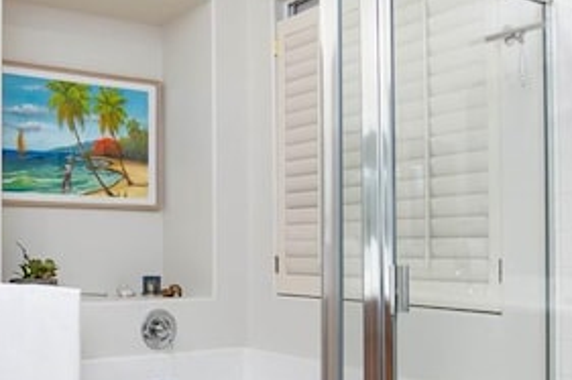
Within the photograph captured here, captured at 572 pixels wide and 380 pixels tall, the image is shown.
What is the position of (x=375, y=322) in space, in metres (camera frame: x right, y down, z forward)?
(0.20, 0.30, 1.80)

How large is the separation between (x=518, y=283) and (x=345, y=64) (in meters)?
0.88

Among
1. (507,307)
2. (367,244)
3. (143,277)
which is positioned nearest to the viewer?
(367,244)

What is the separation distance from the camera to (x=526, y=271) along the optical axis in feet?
7.62

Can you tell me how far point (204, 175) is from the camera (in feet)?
11.5

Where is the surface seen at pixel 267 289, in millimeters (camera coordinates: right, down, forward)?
(-82, 437, 3391)

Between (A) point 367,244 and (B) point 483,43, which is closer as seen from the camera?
(A) point 367,244

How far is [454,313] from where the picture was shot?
2208mm

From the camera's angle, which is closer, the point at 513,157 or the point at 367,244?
the point at 367,244

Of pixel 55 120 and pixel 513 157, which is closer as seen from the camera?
pixel 513 157

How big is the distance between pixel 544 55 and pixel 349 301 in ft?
3.23

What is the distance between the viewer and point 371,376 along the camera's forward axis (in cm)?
179

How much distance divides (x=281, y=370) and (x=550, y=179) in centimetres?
146

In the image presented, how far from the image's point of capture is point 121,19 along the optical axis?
3.70 metres

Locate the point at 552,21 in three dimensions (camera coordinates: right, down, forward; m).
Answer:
(0.72, -0.46, 2.37)

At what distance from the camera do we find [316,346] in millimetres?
3148

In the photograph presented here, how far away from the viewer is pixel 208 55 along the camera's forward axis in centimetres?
352

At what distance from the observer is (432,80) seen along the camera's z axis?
2.16 meters

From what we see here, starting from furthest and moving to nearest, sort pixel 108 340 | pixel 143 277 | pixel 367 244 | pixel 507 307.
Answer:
pixel 143 277 → pixel 108 340 → pixel 507 307 → pixel 367 244

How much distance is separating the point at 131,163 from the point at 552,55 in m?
1.96

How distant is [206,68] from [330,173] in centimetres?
177

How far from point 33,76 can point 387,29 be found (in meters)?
2.00

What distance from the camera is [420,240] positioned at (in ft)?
6.49
